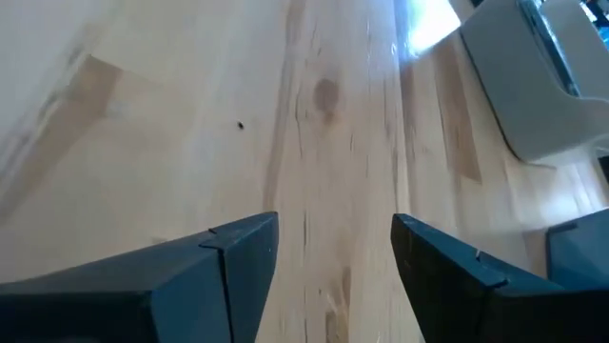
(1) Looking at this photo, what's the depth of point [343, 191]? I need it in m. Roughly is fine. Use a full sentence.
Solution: The range from the camera to point [343, 191] is 0.16 meters.
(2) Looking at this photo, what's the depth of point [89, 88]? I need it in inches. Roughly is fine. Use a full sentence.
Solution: The depth of point [89, 88] is 5 inches.
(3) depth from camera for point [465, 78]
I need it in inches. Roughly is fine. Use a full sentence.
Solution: The distance from the camera to point [465, 78] is 12 inches.
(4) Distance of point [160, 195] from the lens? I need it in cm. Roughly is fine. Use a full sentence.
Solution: The camera is separated from point [160, 195] by 12 centimeters.
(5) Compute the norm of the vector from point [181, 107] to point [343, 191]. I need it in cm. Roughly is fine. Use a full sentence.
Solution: Measured point to point, point [181, 107] and point [343, 191] are 9 centimeters apart.
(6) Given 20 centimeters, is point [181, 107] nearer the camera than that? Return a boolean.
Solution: True
